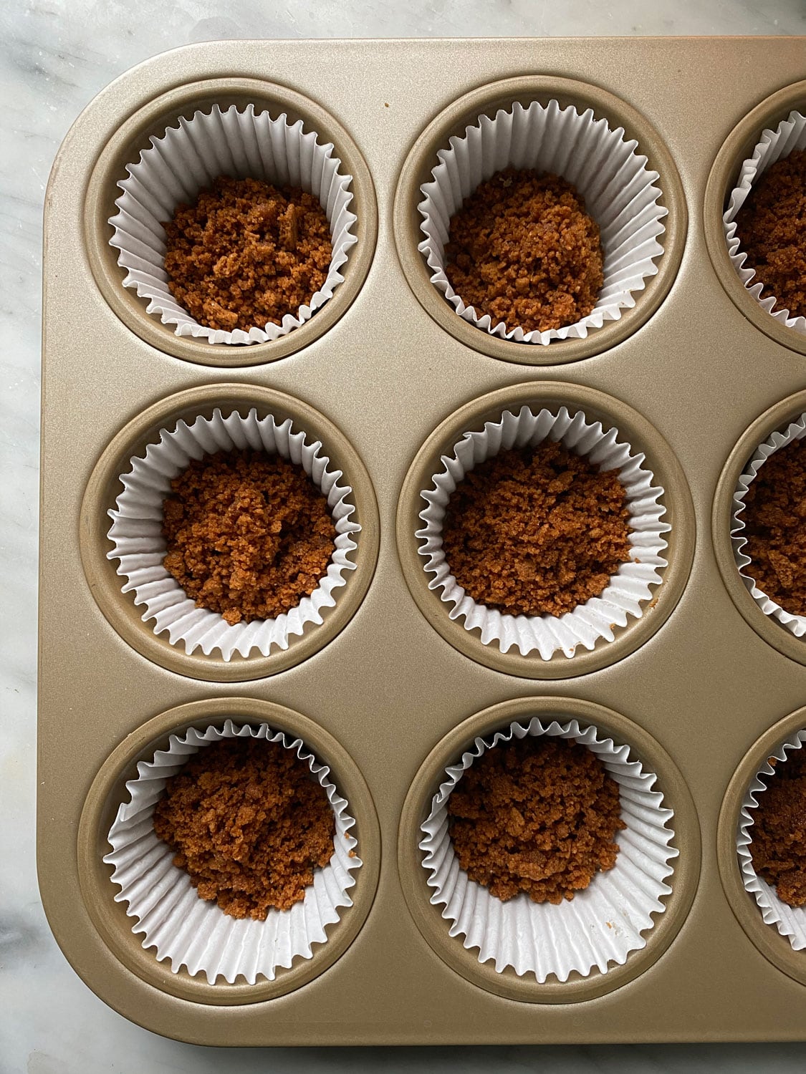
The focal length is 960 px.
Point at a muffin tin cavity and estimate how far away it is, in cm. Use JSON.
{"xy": [593, 912], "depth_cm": 25.2}
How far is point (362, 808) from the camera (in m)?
0.24
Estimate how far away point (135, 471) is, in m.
0.25
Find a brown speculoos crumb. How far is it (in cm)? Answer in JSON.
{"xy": [535, 530], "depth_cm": 24.9}
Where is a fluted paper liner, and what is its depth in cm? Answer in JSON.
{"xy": [202, 917], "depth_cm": 25.3}
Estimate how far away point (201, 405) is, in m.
0.24
